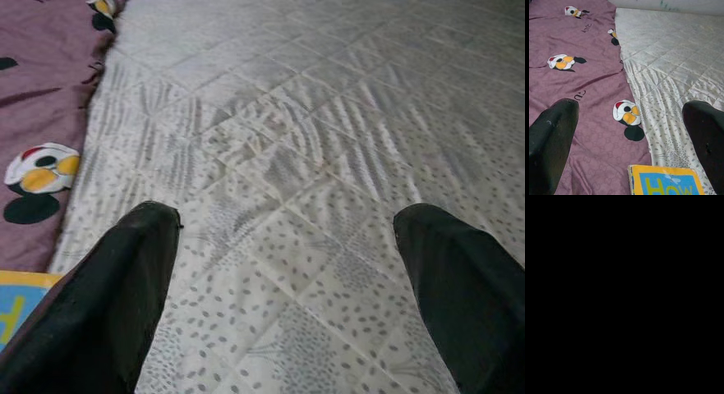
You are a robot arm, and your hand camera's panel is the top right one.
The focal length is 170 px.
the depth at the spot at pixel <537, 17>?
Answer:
80.7 cm
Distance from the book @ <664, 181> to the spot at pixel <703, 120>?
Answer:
30.9 cm
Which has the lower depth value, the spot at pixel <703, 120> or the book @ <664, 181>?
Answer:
the spot at pixel <703, 120>
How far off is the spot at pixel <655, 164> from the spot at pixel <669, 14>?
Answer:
113.9 cm
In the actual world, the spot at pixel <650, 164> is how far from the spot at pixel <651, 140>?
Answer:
7.1 cm
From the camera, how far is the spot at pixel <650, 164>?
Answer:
37.7 cm
